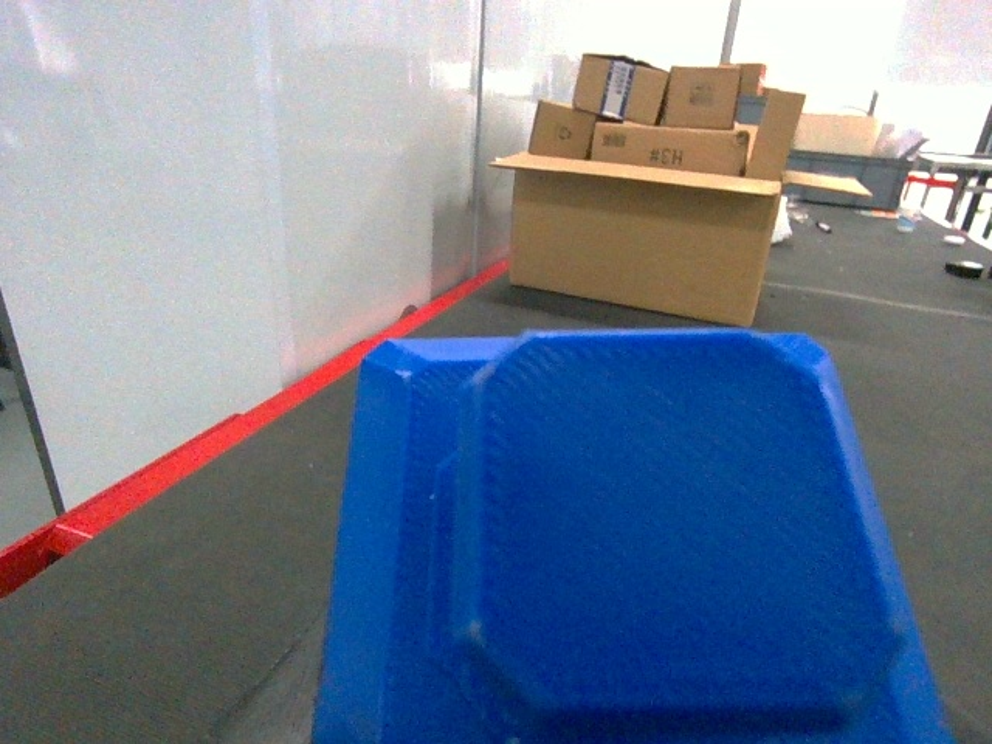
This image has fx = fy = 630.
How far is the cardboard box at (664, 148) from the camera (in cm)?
107.6
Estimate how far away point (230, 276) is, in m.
0.69
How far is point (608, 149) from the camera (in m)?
1.12
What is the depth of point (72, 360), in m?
0.54
